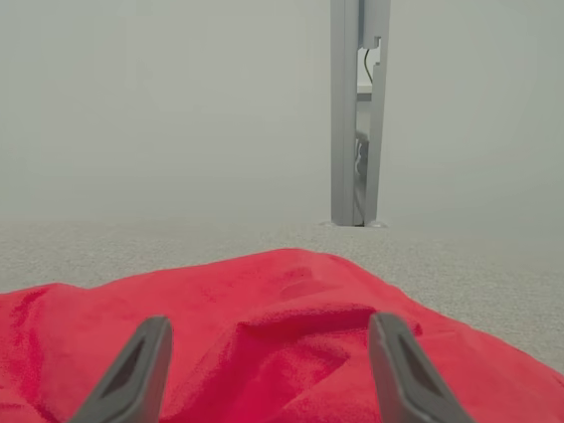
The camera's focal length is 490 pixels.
> Straight-line distance, the surface at (x=194, y=113) to the surface at (x=180, y=213)?
about 17cm
> The surface at (x=180, y=213) closer than 100cm to the lens? Return a boolean.
true
> depth from camera for the surface at (x=223, y=180)
about 82cm
> What's the distance from my viewpoint to the surface at (x=190, y=59)?
about 76cm
> Of the surface at (x=194, y=113) and the surface at (x=17, y=179), which has the smaller depth?
the surface at (x=194, y=113)
